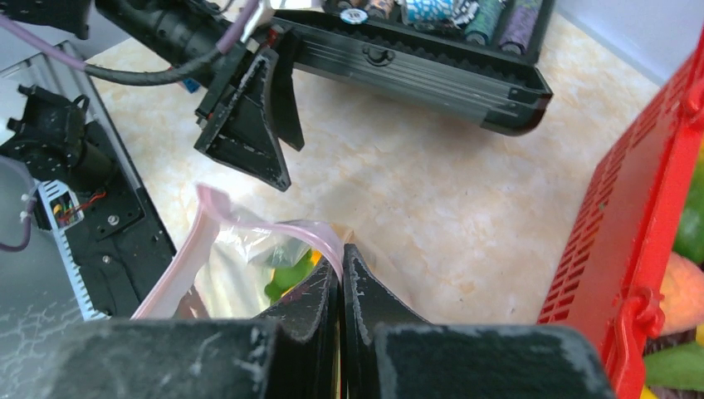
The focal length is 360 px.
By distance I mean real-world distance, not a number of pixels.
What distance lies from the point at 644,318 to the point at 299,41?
1.173 ft

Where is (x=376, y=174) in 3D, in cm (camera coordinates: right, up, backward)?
(3.4, 3.9, -50.1)

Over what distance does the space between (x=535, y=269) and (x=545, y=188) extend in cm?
11.4

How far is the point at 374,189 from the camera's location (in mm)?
492

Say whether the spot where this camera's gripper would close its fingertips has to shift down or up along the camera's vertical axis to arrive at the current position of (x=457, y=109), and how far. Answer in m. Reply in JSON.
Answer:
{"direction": "up", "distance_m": 0.110}

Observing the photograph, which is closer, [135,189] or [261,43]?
[261,43]

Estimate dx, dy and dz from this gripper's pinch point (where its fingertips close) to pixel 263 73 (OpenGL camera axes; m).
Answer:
(-0.062, 0.116, -0.119)

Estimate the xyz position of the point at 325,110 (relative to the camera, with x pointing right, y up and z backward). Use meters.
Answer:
(-0.042, 0.139, -0.548)

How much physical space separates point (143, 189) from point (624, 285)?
1.843 feet

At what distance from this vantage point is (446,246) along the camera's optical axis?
17.94 inches

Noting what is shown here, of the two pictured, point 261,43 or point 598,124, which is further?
point 598,124

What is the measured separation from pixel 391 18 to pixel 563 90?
28.1cm

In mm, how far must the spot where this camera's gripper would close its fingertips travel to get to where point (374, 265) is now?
311

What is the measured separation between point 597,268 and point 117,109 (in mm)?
681

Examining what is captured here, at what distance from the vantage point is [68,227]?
1.616ft

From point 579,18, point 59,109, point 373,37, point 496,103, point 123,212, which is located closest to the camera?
point 496,103

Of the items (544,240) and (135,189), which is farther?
(135,189)

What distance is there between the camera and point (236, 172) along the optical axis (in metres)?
0.52

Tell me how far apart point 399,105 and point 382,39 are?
0.327ft

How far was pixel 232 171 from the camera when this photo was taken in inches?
20.38

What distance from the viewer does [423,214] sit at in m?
0.47

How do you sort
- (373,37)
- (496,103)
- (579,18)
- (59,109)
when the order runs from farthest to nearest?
(579,18) > (373,37) > (59,109) > (496,103)

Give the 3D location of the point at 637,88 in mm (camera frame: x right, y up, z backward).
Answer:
(426, 170, -530)

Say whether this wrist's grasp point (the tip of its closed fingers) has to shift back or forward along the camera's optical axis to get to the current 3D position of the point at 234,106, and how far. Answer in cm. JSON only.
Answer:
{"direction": "forward", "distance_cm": 13.5}

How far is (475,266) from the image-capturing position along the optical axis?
1.455 ft

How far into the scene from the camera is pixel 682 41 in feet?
1.66

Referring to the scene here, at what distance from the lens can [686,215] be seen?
269mm
